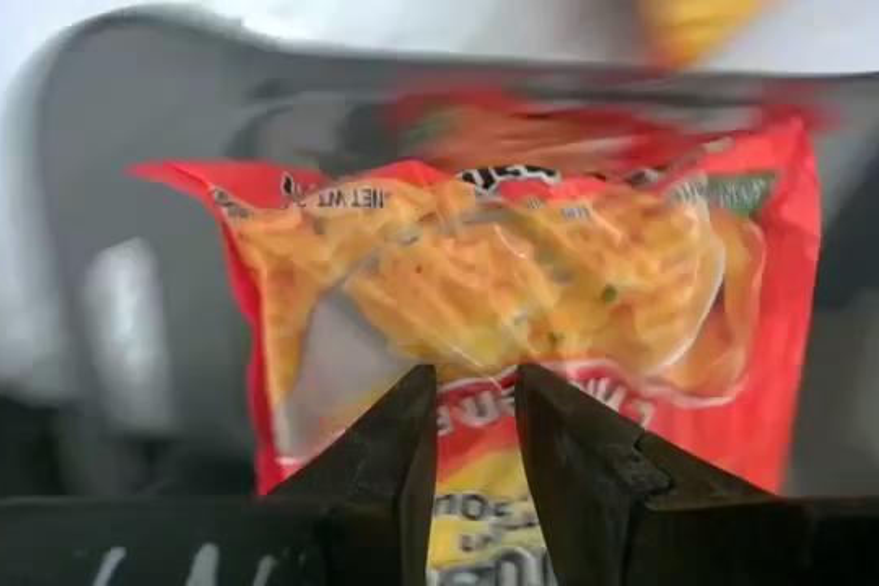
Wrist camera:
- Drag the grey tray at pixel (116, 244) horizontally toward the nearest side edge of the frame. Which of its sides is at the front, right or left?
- Left.
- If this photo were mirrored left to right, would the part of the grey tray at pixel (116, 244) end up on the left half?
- No.
